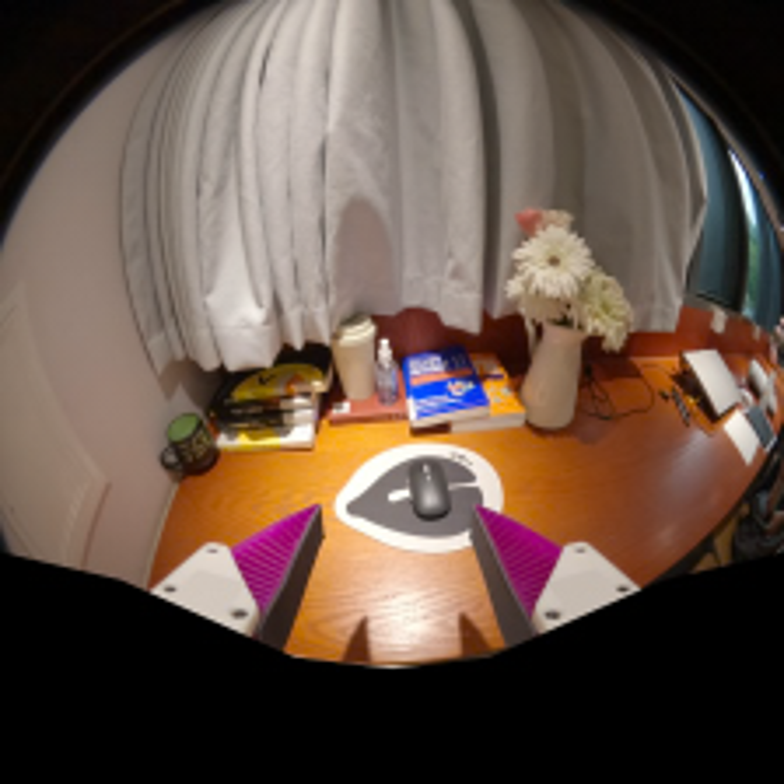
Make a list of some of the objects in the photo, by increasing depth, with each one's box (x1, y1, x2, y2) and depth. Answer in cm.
1. white flower: [539, 210, 574, 231]; 35.2 cm
2. white flower: [511, 224, 595, 301]; 35.2 cm
3. white flower: [574, 270, 634, 350]; 36.9 cm
4. white flower: [518, 290, 567, 322]; 40.6 cm
5. white and gray mouse pad: [336, 444, 504, 553]; 45.8 cm
6. black computer mouse: [410, 458, 452, 518]; 45.9 cm
7. green mug: [161, 413, 217, 476]; 47.1 cm
8. white vase: [522, 322, 584, 430]; 50.7 cm
9. yellow book: [217, 424, 315, 452]; 55.4 cm
10. yellow book: [452, 354, 525, 430]; 55.5 cm
11. clear spray bottle: [374, 340, 399, 406]; 56.2 cm
12. blue book: [402, 346, 490, 427]; 59.3 cm
13. yellow book: [220, 343, 332, 402]; 60.4 cm
14. orange book: [326, 371, 410, 427]; 60.7 cm

